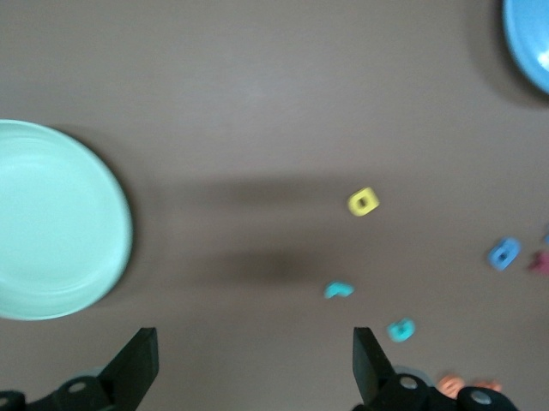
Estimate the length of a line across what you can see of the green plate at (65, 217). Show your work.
Actual size ≈ 18.3 cm
Edges: (66, 135), (66, 314)
Size in pixels = 314 - 135 = 179 px
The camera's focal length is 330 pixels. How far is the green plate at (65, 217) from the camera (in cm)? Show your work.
Depth = focal length * actual size / size in pixels = 330 * 18.3 / 179 = 33.7 cm
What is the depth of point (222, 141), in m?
0.338
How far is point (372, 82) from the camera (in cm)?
33.4
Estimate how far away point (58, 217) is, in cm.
33.9
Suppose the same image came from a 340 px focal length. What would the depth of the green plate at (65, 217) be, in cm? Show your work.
Depth = focal length * actual size / size in pixels = 340 * 18.3 / 179 = 34.8 cm
